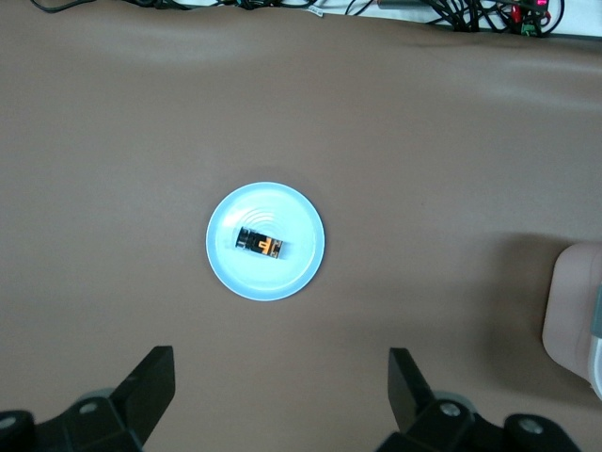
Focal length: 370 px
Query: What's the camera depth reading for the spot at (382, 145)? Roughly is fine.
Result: The spot at (382, 145) sits about 23 inches away.
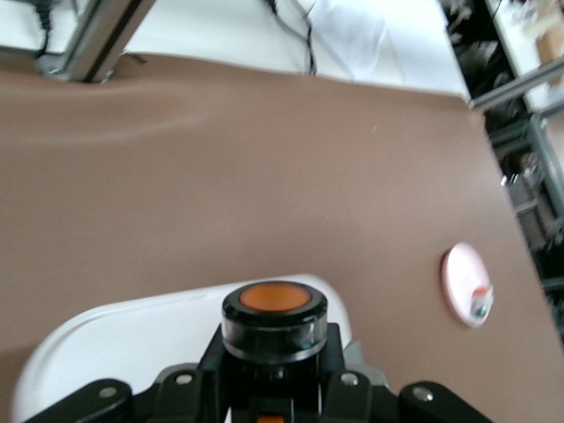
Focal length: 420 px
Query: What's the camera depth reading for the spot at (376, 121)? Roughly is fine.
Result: The spot at (376, 121) sits about 36 inches away.
